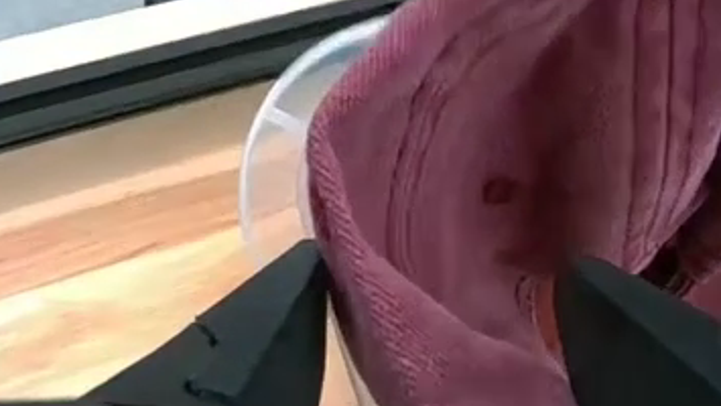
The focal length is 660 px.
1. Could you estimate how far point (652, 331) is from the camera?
7.6 cm
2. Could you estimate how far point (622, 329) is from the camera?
8.3 cm
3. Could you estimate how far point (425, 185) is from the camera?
11.9 cm
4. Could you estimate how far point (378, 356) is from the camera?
9.7 cm
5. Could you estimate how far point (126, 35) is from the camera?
24.9 cm
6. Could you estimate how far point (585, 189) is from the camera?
13.3 cm
